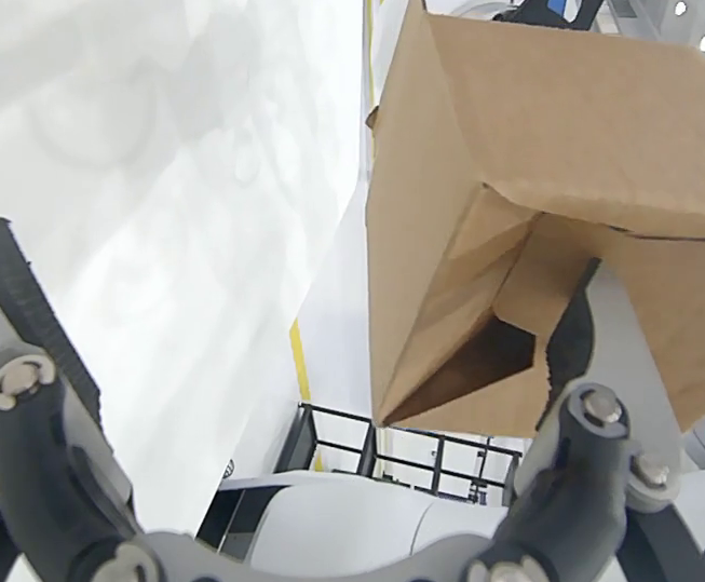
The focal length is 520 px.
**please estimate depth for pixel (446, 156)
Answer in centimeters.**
10.0 centimeters

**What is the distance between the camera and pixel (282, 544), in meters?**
0.599 meters

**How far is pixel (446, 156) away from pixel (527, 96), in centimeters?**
2.2 centimeters

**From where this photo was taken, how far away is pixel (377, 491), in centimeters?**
61.9 centimeters

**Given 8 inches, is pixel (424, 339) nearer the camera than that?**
yep

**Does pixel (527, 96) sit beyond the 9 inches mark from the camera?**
nope

